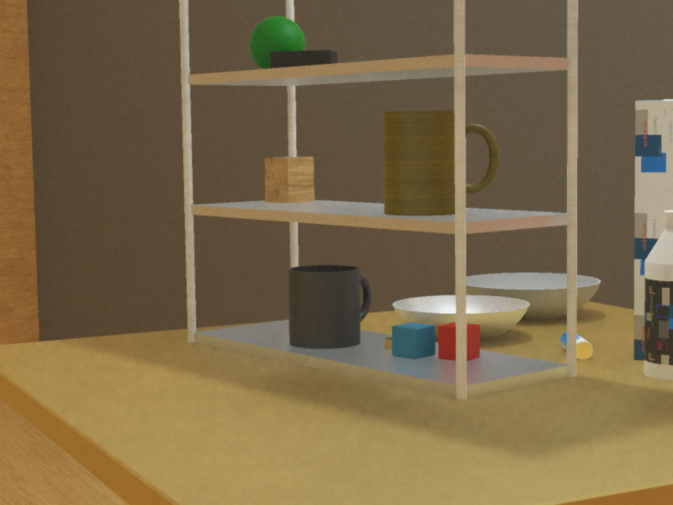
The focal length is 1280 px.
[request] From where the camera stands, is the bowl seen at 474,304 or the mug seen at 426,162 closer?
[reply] The mug.
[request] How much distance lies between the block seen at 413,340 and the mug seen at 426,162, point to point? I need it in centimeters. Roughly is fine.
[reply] Approximately 20 centimetres.
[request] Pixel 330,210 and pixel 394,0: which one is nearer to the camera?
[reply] Pixel 330,210.
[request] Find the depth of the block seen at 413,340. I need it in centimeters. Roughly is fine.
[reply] Approximately 135 centimetres.
